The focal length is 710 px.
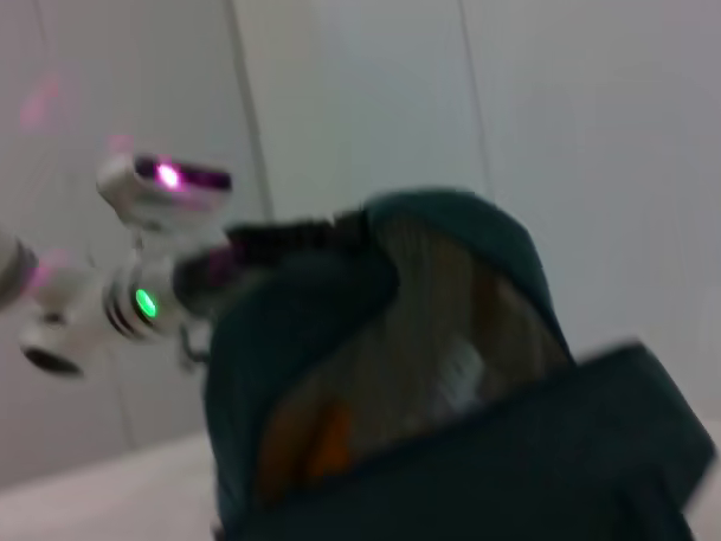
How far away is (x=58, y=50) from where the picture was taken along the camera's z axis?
1.226m

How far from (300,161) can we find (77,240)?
42.3 cm

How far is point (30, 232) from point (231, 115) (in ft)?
1.322

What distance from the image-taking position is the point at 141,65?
1.267 m

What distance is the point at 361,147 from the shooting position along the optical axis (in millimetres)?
998

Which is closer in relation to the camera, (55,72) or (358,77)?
(358,77)

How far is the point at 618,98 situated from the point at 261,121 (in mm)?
830

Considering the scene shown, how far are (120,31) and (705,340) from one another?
3.522 feet

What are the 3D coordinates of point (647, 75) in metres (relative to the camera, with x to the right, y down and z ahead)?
(0.223, -0.152, 0.559)

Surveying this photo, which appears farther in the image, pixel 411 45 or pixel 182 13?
pixel 182 13

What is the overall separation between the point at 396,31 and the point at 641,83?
0.363 metres

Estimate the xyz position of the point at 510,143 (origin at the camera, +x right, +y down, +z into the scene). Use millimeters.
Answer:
(151, -127, 719)

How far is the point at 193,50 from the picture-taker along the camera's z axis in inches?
50.77

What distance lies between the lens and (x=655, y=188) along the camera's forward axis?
22.82 inches

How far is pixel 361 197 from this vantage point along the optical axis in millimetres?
1033

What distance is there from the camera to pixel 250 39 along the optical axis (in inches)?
49.65

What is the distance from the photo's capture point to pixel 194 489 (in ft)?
2.220

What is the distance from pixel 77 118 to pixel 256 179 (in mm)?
319

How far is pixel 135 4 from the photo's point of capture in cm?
125.3

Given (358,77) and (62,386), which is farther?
(62,386)

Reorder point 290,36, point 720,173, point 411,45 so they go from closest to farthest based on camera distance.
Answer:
point 720,173, point 411,45, point 290,36

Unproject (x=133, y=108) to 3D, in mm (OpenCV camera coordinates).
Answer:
(-399, -285, 1271)

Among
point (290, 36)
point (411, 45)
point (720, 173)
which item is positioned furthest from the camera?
point (290, 36)
